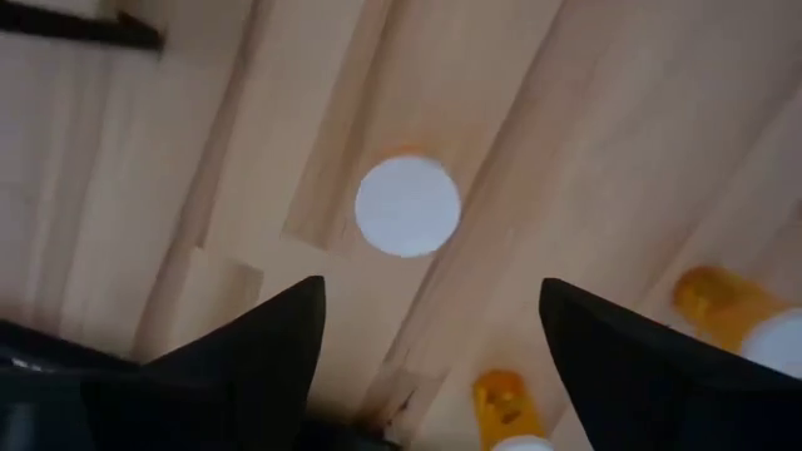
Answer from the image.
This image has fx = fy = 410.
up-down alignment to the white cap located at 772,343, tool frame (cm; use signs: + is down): +6.5
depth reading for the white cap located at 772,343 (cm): 19.8
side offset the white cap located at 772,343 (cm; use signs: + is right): +17.2
